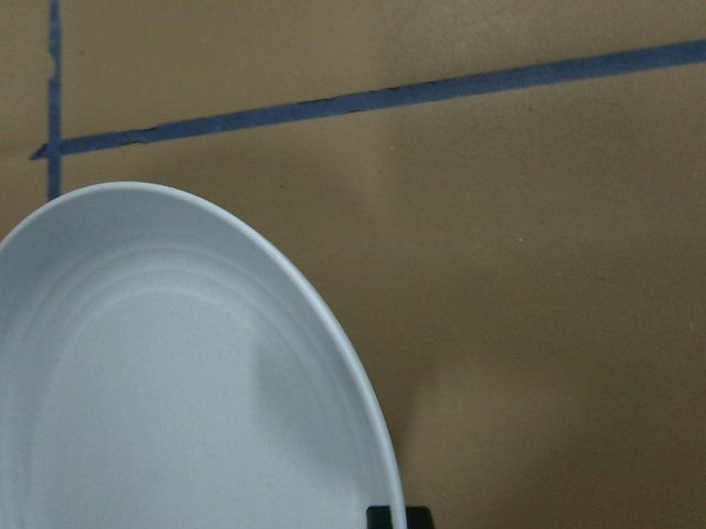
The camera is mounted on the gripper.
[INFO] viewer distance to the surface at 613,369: 22.3 centimetres
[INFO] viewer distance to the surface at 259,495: 18.5 centimetres
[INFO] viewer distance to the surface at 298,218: 26.7 centimetres
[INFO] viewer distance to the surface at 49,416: 22.1 centimetres
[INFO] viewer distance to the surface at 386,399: 24.7 centimetres
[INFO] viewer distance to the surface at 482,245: 24.1 centimetres
